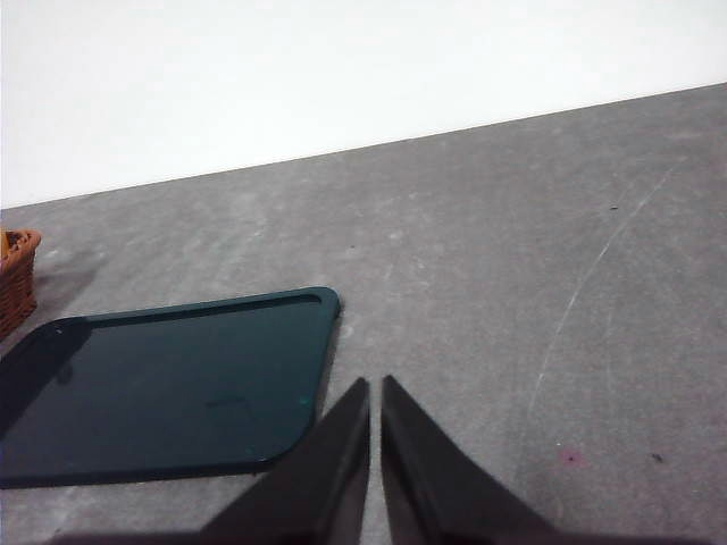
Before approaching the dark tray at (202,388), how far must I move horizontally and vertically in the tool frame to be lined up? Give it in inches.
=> 4.3in to the left, then 4.7in down.
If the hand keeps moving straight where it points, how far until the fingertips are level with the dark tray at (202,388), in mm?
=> 178mm.
